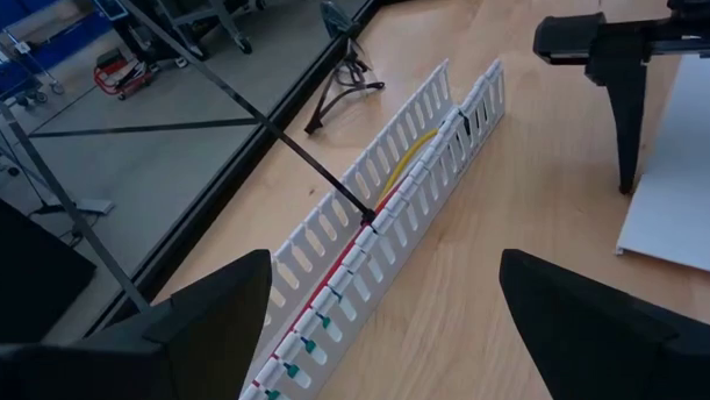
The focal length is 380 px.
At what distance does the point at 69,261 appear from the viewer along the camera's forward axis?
59.92 inches

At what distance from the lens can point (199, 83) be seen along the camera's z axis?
286.4 centimetres

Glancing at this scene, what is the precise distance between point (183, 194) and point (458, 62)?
1682 millimetres

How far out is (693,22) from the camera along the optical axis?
19.0 centimetres

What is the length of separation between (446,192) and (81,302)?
174.0 centimetres

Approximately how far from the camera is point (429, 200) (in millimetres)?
248

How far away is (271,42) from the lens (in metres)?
2.84

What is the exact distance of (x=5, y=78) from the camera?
11.206ft

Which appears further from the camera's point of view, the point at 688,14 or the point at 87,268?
the point at 87,268

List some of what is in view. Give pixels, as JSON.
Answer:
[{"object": "thin black strip", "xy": [315, 169]}]

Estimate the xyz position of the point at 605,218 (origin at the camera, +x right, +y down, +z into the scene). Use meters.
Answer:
(0.146, 0.010, 0.216)

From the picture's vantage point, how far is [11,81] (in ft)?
11.30

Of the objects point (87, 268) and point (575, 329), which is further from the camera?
point (87, 268)

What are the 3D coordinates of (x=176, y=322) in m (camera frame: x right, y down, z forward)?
(-0.031, 0.021, 0.064)

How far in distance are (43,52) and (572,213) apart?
187.03 inches

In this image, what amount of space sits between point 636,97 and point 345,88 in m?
0.29

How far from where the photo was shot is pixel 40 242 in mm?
1429
